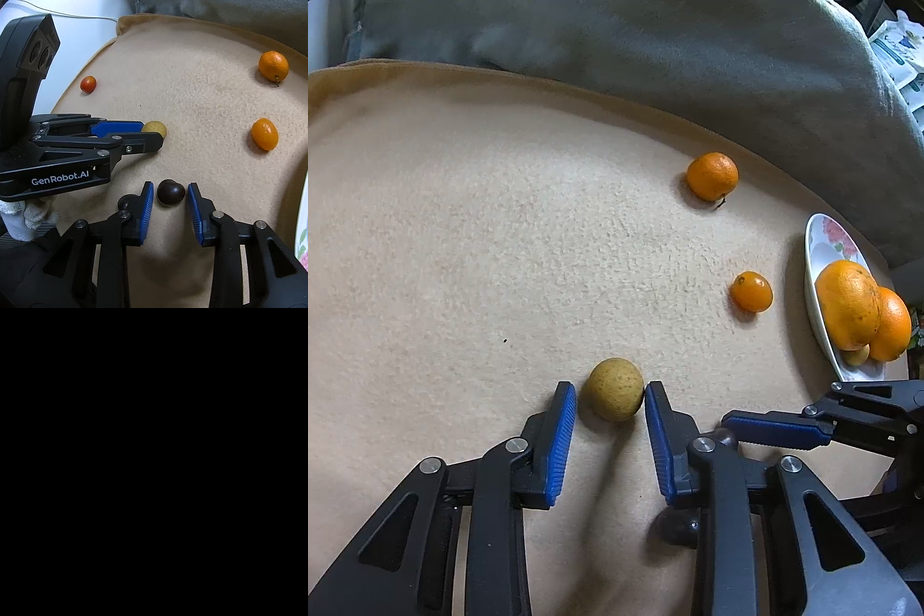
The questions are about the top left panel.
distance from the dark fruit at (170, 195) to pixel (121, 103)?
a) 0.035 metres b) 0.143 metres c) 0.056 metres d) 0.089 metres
b) 0.143 metres

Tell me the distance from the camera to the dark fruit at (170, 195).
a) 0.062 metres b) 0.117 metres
b) 0.117 metres

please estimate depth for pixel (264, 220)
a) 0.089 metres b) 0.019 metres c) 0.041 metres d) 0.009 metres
a) 0.089 metres

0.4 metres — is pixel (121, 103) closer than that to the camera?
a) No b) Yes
b) Yes

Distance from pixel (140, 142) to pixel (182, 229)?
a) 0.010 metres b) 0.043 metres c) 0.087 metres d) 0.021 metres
c) 0.087 metres

